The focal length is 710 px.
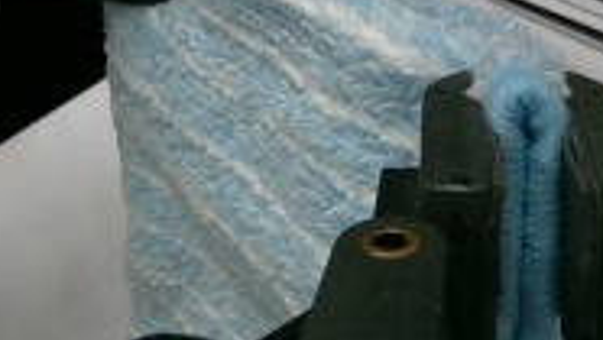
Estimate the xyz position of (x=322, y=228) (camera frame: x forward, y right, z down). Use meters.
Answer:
(0.122, 0.004, 0.010)

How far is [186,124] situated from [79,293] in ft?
0.689

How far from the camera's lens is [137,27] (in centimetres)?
17.8

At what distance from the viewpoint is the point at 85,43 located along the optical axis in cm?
143.1

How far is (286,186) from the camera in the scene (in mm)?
132

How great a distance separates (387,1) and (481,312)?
2.67 inches

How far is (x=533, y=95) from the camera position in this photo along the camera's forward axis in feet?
0.287

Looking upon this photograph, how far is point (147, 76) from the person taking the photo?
0.178 m

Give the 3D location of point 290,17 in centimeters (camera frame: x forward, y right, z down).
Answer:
(14.3, -0.2, -3.1)

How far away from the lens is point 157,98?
0.579 ft

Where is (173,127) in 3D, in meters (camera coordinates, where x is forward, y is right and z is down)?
(0.173, -0.029, -0.010)

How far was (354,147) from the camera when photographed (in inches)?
4.64

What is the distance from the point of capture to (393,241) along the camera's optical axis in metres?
0.067

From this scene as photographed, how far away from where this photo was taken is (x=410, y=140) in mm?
109

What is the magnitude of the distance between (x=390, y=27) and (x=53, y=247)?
0.305m

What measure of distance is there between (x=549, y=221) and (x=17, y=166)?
415mm

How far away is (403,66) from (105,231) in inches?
11.49

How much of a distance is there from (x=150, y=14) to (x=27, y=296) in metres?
0.234
